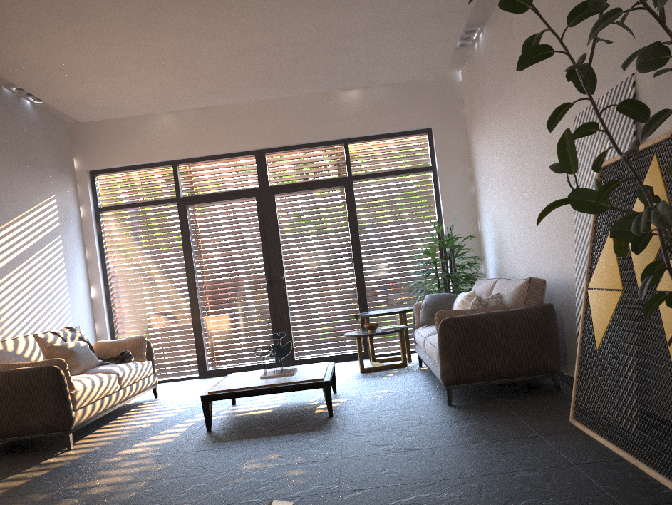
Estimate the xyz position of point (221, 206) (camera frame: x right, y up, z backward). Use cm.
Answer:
(-152, 61, -849)

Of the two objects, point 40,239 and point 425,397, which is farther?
point 40,239

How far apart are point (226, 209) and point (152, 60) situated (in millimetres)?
2537

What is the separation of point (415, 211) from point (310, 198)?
1402 mm

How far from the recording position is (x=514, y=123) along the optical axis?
606cm

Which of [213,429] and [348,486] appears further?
[213,429]

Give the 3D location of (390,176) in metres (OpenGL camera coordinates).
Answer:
(0.73, 1.00, -8.44)

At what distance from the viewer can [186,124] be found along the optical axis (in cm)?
838

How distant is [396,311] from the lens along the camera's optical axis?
7.44 metres

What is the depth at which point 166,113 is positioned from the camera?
27.5ft

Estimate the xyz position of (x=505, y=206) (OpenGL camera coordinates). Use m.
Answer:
(1.80, 0.48, -6.71)

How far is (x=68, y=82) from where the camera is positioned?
6636 millimetres

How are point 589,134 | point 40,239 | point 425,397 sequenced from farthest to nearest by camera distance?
point 40,239, point 425,397, point 589,134

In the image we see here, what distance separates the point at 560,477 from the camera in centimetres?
296

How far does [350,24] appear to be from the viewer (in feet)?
19.8

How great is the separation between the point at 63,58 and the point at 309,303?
4.06 meters

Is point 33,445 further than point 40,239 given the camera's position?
No

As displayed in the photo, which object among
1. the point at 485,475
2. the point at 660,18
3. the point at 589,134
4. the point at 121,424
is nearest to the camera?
the point at 660,18

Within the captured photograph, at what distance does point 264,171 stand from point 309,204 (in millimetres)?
734

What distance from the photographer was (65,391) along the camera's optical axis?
16.2 feet

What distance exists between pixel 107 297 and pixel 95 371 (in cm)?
244

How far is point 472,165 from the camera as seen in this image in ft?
26.9

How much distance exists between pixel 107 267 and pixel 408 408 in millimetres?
5164
